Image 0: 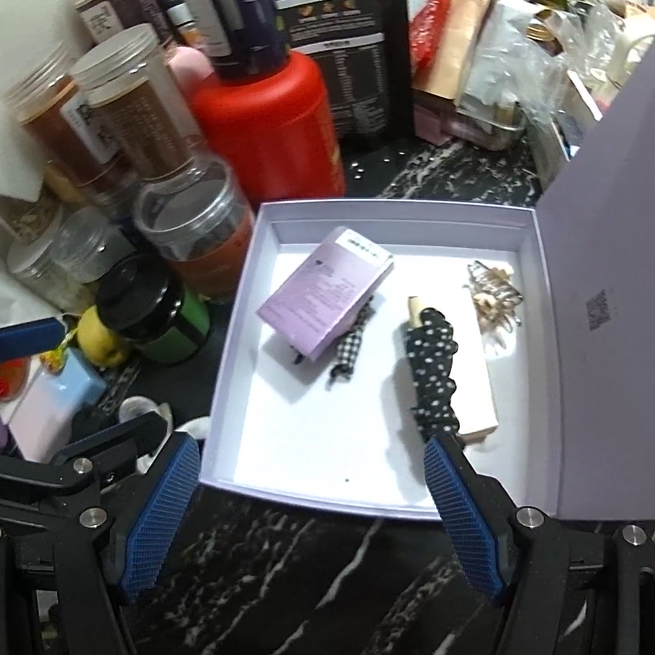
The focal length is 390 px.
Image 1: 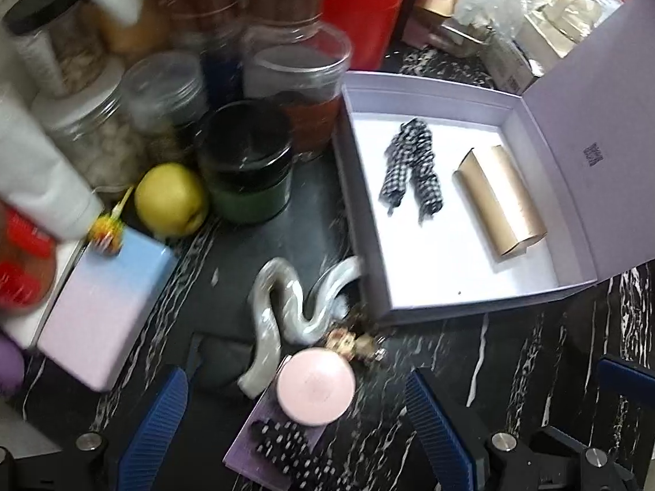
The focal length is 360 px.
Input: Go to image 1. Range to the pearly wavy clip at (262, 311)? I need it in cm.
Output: roughly 23.1 centimeters
